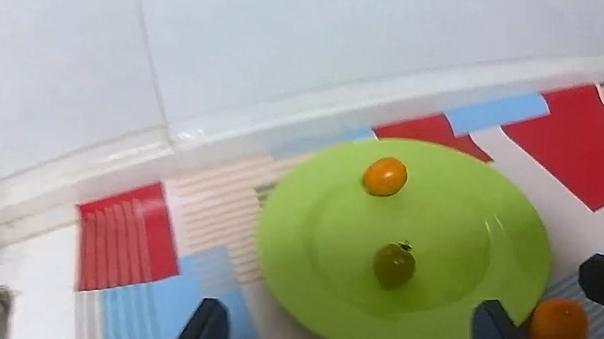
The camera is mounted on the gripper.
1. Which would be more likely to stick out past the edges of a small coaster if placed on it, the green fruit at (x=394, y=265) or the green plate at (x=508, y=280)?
The green plate.
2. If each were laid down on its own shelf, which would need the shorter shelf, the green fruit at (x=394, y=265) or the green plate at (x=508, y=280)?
The green fruit.
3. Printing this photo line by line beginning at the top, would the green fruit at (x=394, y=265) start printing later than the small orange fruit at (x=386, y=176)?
Yes.
